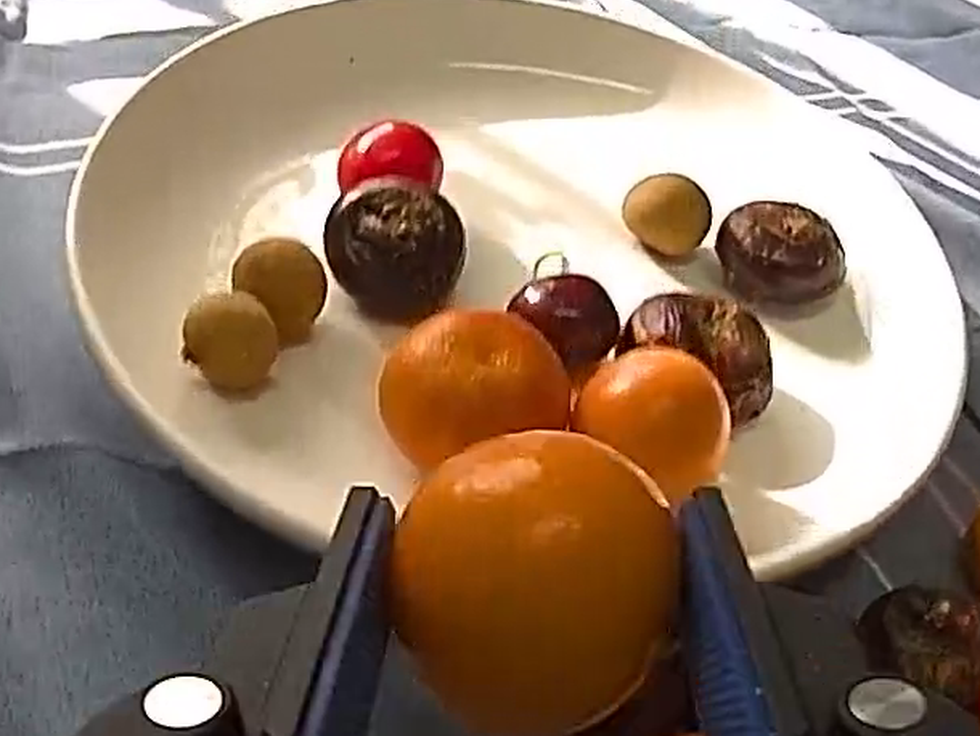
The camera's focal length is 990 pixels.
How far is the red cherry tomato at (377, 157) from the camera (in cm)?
29.2
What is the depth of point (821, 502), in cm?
23.4
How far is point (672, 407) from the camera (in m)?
0.218
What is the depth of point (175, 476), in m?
0.216
